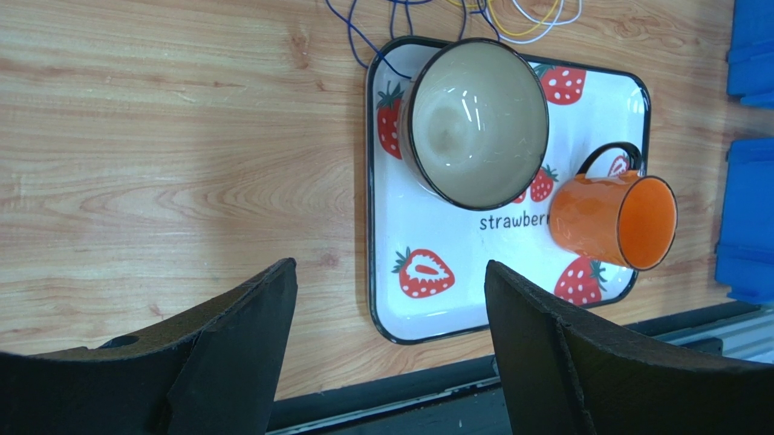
(1) If an object at the centre and the orange mug were listed from left to right, would the orange mug be listed before or after the centre object?
Solution: after
(2) To push the orange mug toward the gripper, which side of it should your hand go on, right or left, as seen from the camera?
Solution: right
